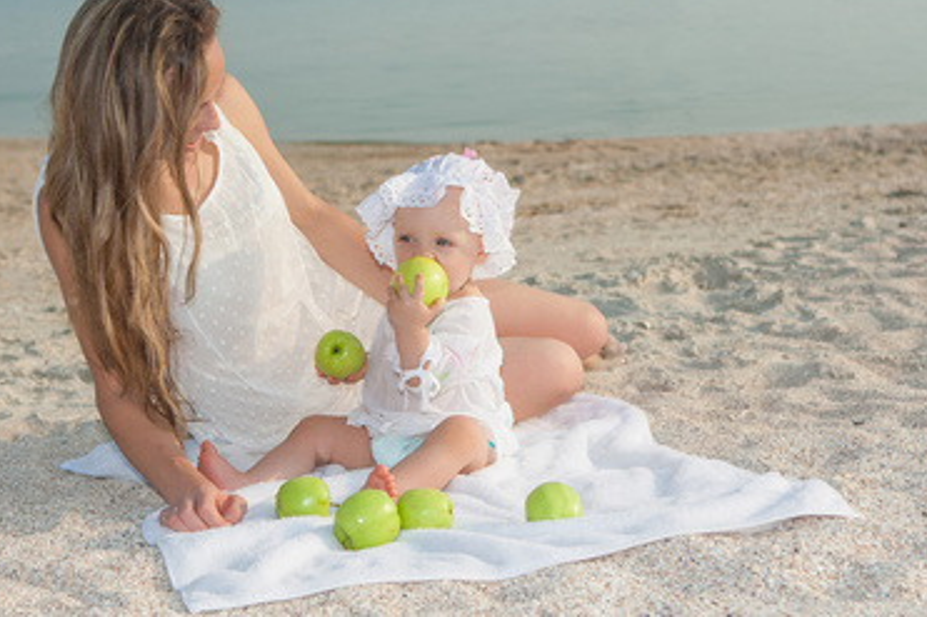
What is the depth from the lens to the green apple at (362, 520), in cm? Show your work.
Edges: (333, 520), (401, 520)
Real span across the view ≈ 17.4 cm
Span in pixels = 401 − 333 = 68 px
Focal length ≈ 1140 px
Distance from the camera = focal length × real span ÷ span in pixels = 1140 × 17.4 ÷ 68 = 291.7 cm
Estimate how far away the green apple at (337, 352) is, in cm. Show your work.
Edges: (314, 356), (366, 356)
Real span across the view ≈ 16.6 cm
Span in pixels = 366 − 314 = 52 px
Distance from the camera = focal length × real span ÷ span in pixels = 1140 × 16.6 ÷ 52 = 363.9 cm
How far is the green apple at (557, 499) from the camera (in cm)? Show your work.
Edges: (524, 501), (581, 501)
Real span across the view ≈ 15.6 cm
Span in pixels = 581 − 524 = 57 px
Distance from the camera = focal length × real span ÷ span in pixels = 1140 × 15.6 ÷ 57 = 312.0 cm
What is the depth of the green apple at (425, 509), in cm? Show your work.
Edges: (397, 509), (453, 509)
Real span across the view ≈ 15.2 cm
Span in pixels = 453 − 397 = 56 px
Distance from the camera = focal length × real span ÷ span in pixels = 1140 × 15.2 ÷ 56 = 309.4 cm
